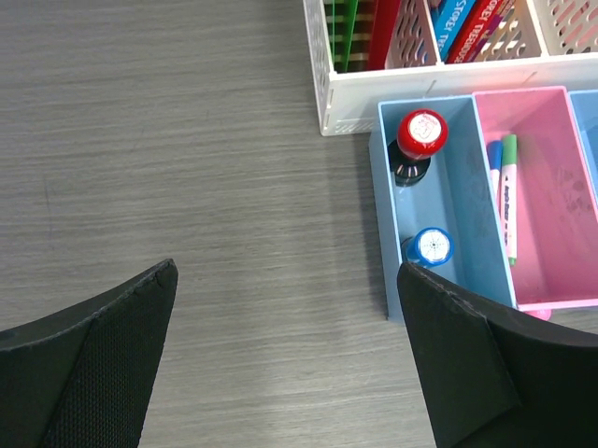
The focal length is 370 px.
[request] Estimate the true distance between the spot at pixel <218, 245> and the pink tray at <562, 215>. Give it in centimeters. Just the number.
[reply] 28.5
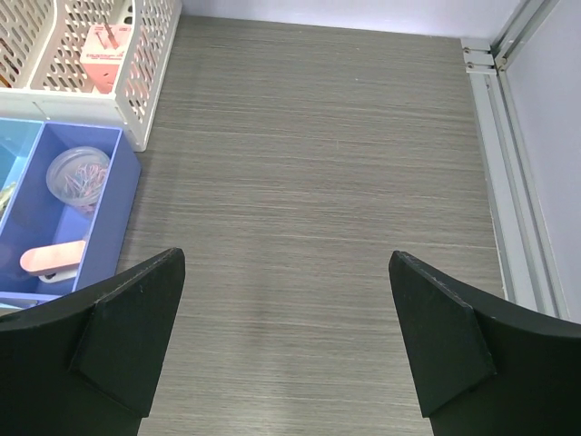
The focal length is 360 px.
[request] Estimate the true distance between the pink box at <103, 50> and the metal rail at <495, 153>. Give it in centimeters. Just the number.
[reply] 48.5
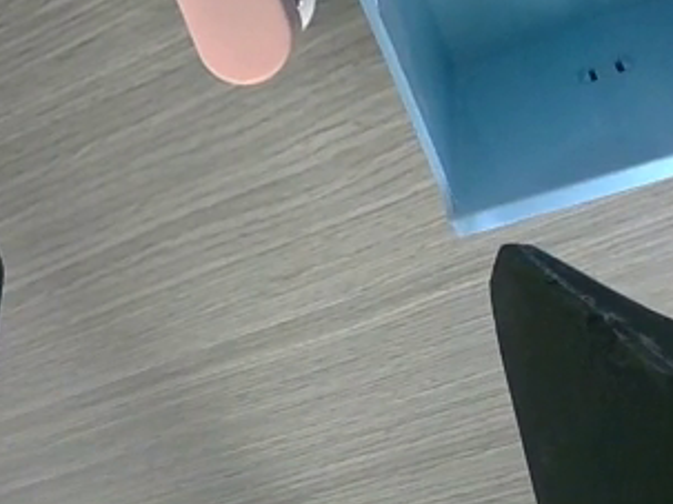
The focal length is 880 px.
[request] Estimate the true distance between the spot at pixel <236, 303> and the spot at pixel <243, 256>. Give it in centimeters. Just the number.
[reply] 1.7
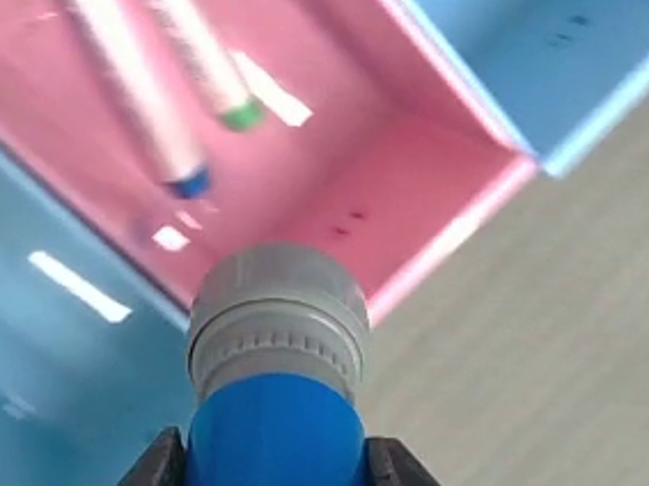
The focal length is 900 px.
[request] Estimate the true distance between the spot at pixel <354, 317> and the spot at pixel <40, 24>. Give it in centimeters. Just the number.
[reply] 13.0
